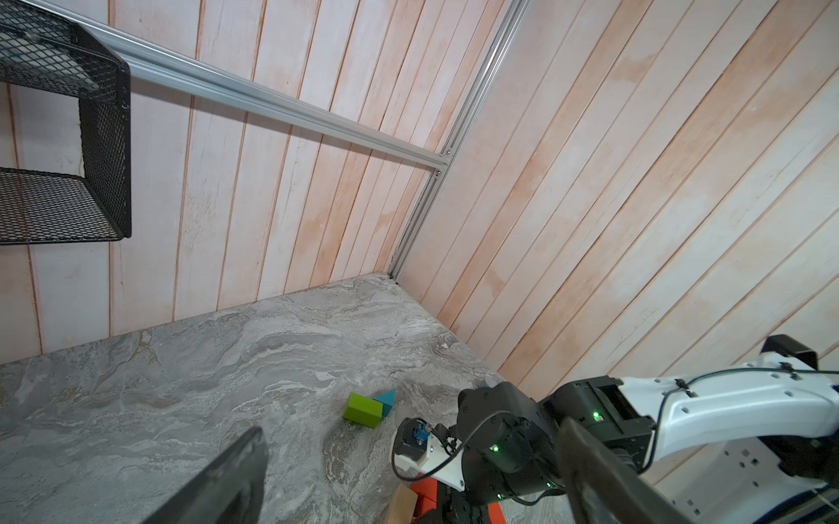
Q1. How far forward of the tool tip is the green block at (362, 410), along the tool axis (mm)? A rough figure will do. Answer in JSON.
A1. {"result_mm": 271}

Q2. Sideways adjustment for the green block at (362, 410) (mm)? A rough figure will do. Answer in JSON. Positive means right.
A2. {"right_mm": -80}

